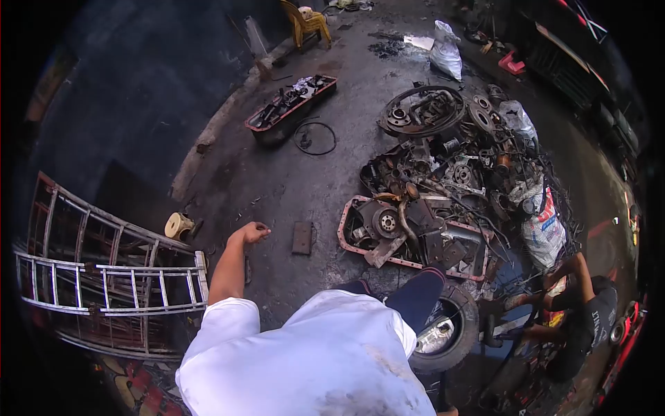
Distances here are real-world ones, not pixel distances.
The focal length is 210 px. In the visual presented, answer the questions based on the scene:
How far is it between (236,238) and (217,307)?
27.4 centimetres

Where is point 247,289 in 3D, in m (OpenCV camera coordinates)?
(-0.739, 0.635, 1.576)

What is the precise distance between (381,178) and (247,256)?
1.26m

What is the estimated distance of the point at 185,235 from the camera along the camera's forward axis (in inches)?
71.49

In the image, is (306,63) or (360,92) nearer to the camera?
(360,92)

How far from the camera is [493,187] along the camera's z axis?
141.6cm

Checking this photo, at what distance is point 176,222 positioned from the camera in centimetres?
173.7

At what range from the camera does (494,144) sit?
1.55 m

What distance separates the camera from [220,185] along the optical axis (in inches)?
80.30

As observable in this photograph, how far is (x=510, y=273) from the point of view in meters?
1.26

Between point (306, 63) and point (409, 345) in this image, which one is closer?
point (409, 345)

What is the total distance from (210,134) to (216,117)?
0.911ft

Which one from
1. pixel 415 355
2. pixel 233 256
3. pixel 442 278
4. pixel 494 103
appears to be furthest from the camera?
pixel 494 103

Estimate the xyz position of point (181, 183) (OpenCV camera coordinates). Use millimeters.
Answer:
(-1870, -362, 2057)

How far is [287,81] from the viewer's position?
7.747ft

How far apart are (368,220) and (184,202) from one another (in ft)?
6.93

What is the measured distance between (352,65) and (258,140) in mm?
1590

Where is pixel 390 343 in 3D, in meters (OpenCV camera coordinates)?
(0.093, 0.222, 0.306)

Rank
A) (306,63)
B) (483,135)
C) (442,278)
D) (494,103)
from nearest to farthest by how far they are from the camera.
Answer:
(442,278) < (483,135) < (494,103) < (306,63)

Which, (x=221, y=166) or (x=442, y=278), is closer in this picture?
(x=442, y=278)

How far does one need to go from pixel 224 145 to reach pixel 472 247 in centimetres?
268.8

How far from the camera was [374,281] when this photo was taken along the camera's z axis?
150.9cm

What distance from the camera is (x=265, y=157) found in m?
1.98
